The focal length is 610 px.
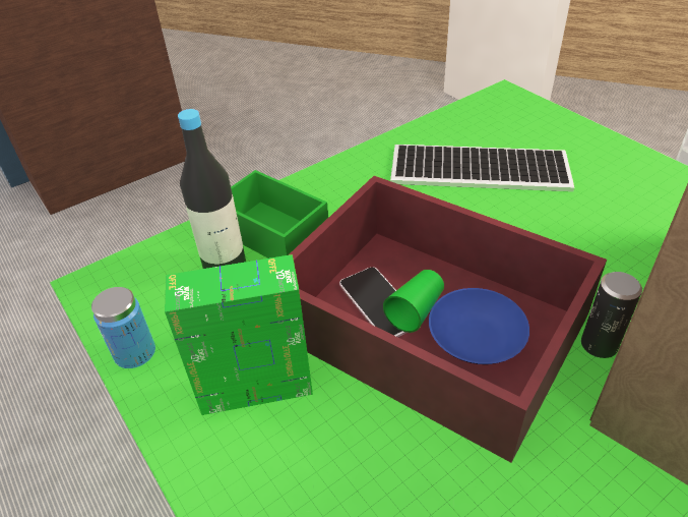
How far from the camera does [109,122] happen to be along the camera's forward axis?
2499mm

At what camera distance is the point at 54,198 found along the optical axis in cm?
253.7

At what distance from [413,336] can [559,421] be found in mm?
240

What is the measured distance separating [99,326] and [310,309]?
29.8 cm

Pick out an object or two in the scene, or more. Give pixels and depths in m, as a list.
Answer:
- bowl (479, 326): 0.947 m
- box (240, 333): 0.761 m
- keyboard (482, 168): 1.236 m
- jar (123, 327): 0.860 m

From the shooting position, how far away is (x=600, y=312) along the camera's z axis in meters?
0.85

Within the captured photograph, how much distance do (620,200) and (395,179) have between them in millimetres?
432

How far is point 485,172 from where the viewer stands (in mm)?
1223

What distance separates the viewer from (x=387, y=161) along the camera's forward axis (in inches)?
51.03

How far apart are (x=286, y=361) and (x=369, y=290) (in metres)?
0.24

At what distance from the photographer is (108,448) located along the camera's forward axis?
5.784 feet

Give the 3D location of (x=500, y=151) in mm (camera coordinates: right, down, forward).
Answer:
(328, -225, 1276)

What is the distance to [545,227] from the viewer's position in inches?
44.08

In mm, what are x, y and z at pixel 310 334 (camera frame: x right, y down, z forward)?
(-49, 111, 894)

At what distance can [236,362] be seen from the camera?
2.617 ft

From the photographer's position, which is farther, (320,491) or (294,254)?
(294,254)
